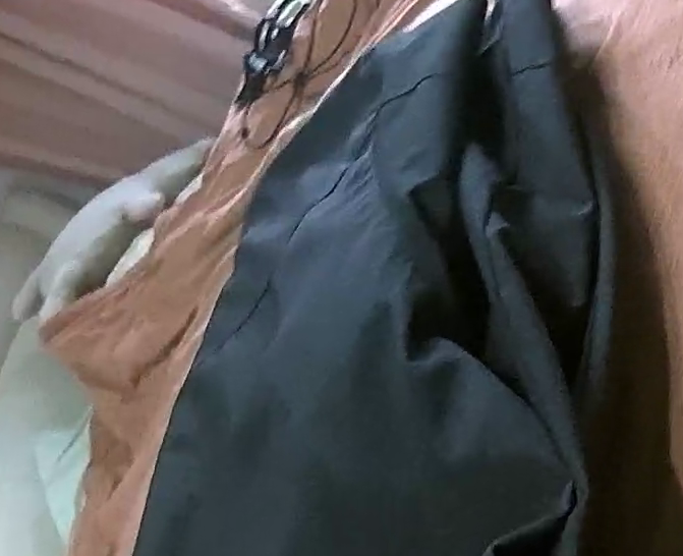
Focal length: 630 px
Question: What is the distance between the camera and the spot at <163, 421> (inches)? Number only.
Answer: 36.2

Question: Is the gap between the camera and the spot at <586, 119> smaller than 4 inches? Return a boolean.
Answer: false

Question: Which has the larger distance to the camera, the spot at <475, 521> or the spot at <208, 288>?
Answer: spot at <208, 288>

Question: Find the depth of the spot at <105, 461>. Answer in inches. Number only.
Answer: 48.9

Question: 30 inches — is the spot at <153, 210> closer than that to the camera? Return a boolean.
Answer: false

Question: Let me know the depth of the spot at <649, 402>. Answer in inches. Number only.
Answer: 5.5

